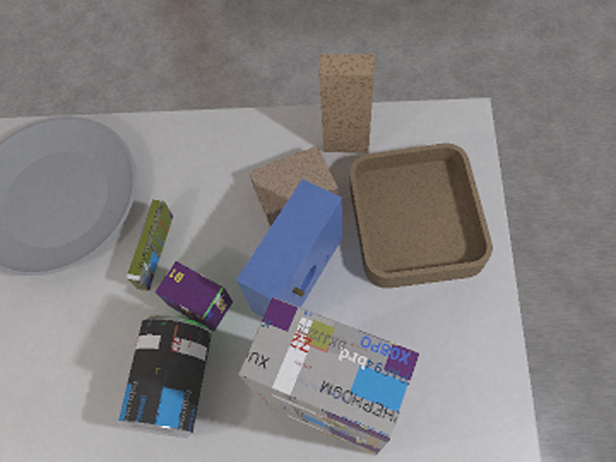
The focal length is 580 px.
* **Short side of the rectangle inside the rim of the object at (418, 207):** 12.4 cm
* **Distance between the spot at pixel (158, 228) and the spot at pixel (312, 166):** 19.2 cm
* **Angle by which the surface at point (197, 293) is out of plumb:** 90 degrees
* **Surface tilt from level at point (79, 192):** 0 degrees
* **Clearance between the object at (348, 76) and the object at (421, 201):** 2.1 cm
